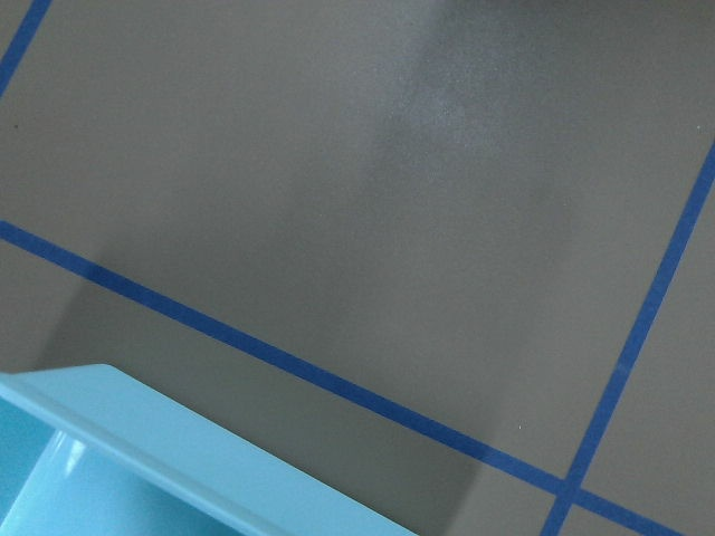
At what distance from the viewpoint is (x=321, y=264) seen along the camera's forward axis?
0.297m

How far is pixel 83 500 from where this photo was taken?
287 mm

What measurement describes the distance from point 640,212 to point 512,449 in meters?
0.157

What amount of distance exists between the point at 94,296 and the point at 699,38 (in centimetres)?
38.7

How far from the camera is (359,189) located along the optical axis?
0.299 m

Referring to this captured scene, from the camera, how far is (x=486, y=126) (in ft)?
0.990

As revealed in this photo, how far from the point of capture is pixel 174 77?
0.298m

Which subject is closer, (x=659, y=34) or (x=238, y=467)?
(x=238, y=467)

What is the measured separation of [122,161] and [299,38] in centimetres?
12.5

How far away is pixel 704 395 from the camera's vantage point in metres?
0.300

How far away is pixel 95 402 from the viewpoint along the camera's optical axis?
22.9 cm

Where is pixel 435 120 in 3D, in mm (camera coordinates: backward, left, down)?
(-301, -45, -85)

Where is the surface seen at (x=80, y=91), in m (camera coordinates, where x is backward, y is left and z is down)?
(-0.297, 0.160, -0.101)

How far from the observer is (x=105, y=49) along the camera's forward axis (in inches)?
11.73

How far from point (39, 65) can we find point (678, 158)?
0.377 metres

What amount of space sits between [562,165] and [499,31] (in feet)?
0.287

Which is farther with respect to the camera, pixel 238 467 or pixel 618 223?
pixel 618 223

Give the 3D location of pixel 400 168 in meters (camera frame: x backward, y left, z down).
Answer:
(-0.300, -0.025, -0.057)

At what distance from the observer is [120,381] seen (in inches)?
10.80

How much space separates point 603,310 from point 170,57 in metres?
0.292

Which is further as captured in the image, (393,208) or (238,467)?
(393,208)
